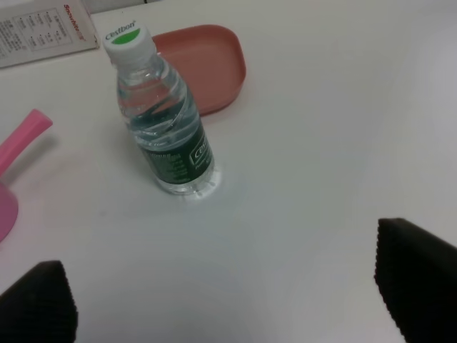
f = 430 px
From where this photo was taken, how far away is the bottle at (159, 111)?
The range from the camera to the bottle at (159, 111) is 298 mm.
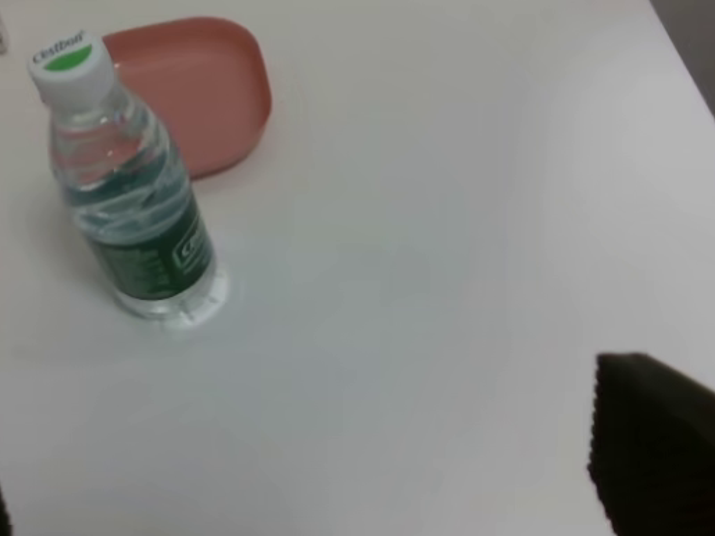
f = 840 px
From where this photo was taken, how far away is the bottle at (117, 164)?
The range from the camera to the bottle at (117, 164) is 341 mm.
